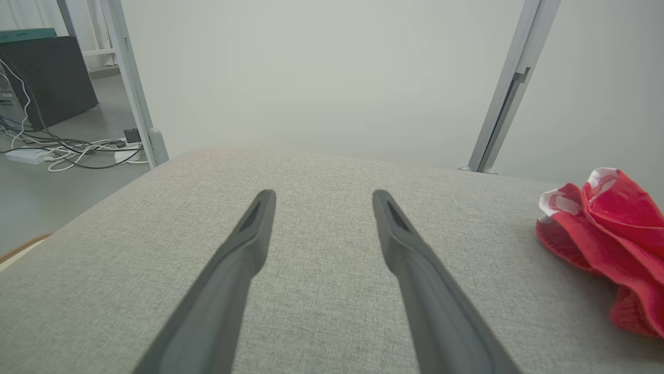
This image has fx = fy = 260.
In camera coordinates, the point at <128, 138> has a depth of 130.5 centimeters.
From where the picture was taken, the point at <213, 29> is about 65.4 centimeters away.
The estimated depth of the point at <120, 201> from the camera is 31.5 centimeters.
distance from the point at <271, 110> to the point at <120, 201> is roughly 48.9 centimeters
